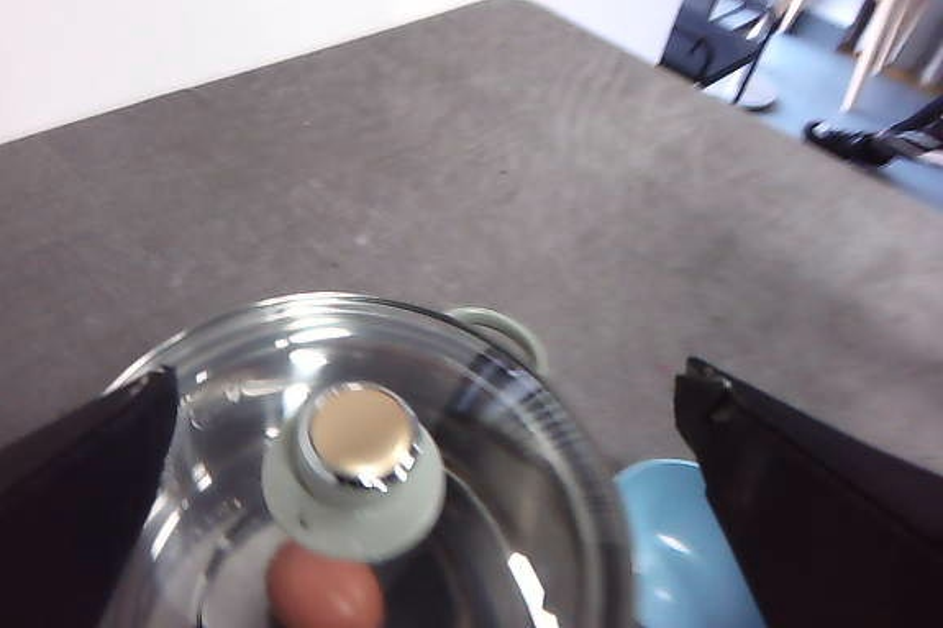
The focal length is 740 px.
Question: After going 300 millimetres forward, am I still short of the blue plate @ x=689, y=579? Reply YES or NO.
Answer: NO

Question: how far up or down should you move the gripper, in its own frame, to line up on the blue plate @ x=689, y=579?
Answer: 273 millimetres down.

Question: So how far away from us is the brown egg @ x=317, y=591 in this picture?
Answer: The camera is 349 millimetres from the brown egg @ x=317, y=591.

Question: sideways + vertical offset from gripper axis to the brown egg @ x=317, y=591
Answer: To center the brown egg @ x=317, y=591 on the tool axis, the gripper moves 53 millimetres left and 206 millimetres down.

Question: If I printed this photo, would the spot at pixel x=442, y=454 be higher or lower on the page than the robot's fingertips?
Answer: The spot at pixel x=442, y=454 is lower in the photo.

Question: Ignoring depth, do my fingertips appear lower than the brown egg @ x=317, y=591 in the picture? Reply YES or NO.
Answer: NO.

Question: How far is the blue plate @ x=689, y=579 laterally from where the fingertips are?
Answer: Close to 153 millimetres right.

